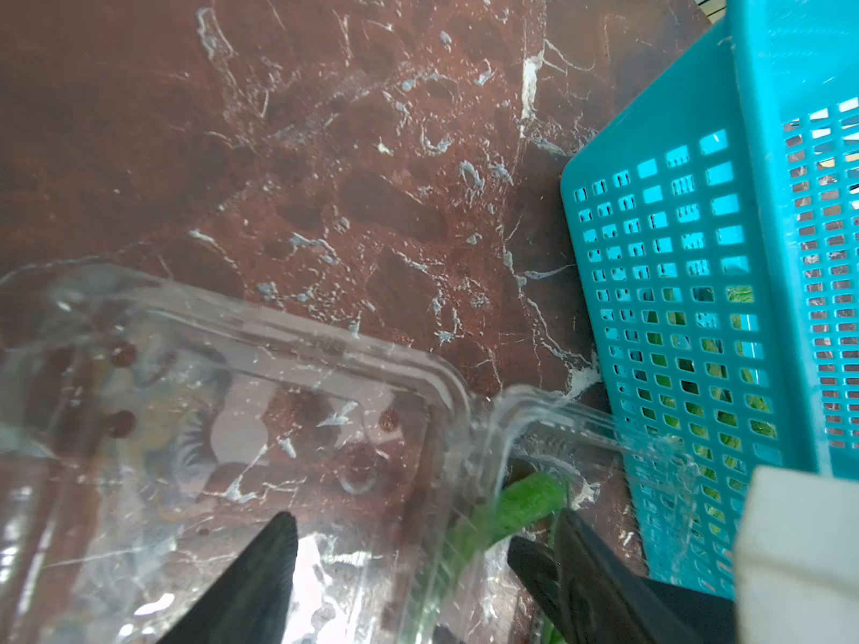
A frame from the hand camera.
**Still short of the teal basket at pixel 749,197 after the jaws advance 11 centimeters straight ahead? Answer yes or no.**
No

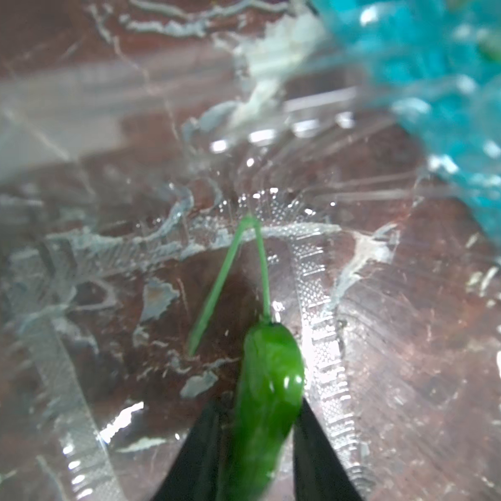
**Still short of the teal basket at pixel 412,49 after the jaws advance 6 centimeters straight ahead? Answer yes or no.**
No

